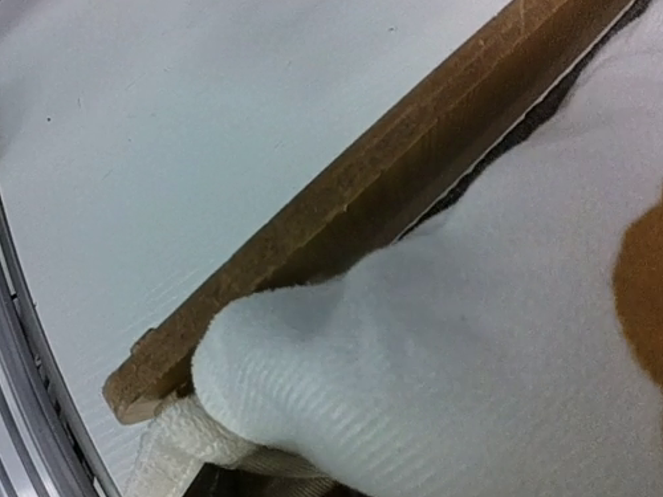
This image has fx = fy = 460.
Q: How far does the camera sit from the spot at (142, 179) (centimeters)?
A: Close to 23.0 cm.
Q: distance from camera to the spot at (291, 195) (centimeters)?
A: Roughly 21.3 cm.
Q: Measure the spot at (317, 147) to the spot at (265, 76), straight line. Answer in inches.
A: Roughly 2.1 in.
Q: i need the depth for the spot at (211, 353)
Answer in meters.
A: Maybe 0.078 m.
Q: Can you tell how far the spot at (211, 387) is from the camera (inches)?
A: That's 3.0 in.
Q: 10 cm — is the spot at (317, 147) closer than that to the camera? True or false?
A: False
